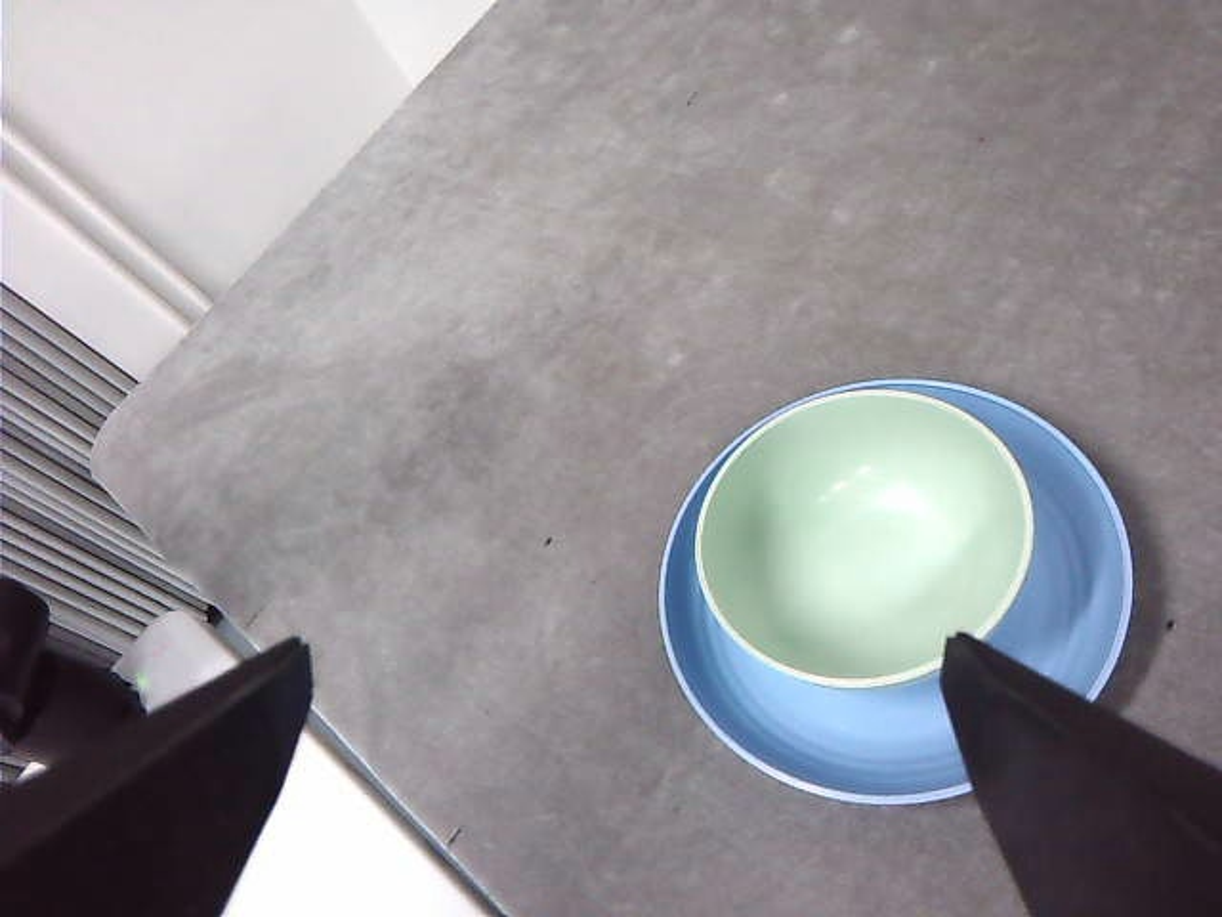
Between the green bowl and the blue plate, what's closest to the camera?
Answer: The blue plate.
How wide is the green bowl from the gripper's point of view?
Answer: 135 mm.
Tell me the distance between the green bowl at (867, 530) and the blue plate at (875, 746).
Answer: 102 mm.
